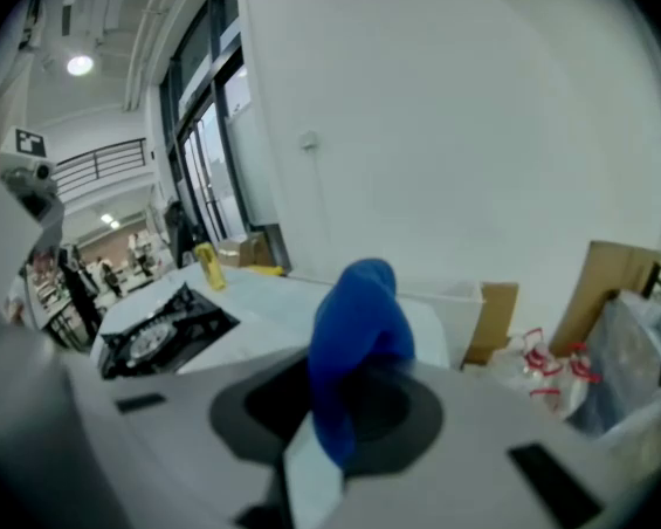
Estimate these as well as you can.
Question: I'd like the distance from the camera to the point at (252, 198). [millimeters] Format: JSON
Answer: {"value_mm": 1821}

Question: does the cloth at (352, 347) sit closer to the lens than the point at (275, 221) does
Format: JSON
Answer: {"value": true}

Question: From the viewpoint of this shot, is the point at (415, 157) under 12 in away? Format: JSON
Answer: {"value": false}

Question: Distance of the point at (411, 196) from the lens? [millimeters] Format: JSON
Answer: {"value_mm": 694}

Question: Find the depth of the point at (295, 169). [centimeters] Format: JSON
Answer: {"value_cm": 94.4}

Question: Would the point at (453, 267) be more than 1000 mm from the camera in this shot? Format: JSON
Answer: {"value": false}

